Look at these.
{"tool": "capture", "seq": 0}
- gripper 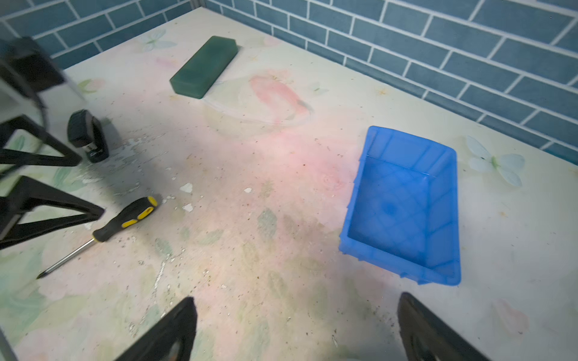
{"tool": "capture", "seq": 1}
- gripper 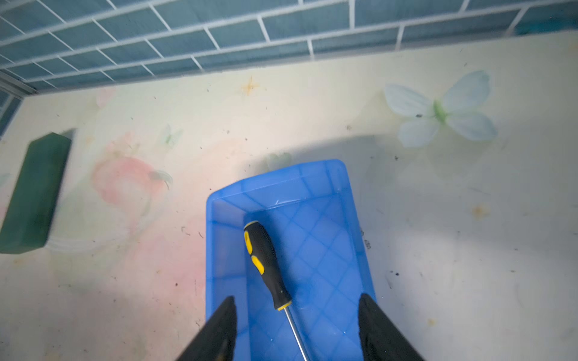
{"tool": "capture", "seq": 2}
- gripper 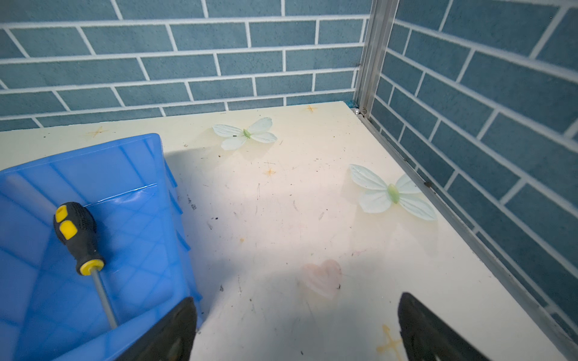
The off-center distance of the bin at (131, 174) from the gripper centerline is 0.180 m left.
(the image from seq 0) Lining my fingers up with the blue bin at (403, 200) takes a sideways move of 0.183 m right.
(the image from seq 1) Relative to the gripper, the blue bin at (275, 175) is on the left.
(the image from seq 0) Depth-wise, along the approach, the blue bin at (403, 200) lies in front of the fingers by 0.223 m.
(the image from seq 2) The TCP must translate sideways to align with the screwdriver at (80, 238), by 0.187 m left.
